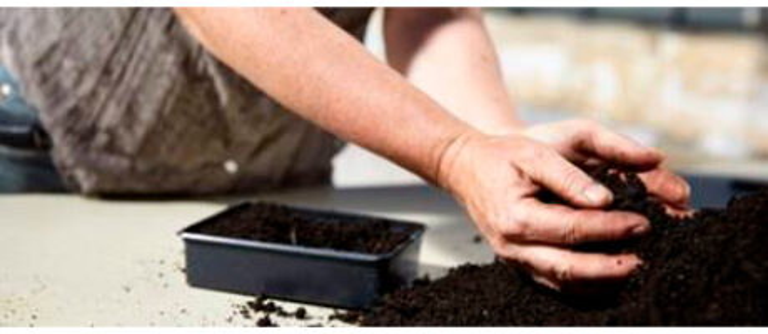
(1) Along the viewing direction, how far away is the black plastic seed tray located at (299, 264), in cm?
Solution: Approx. 132.2 cm
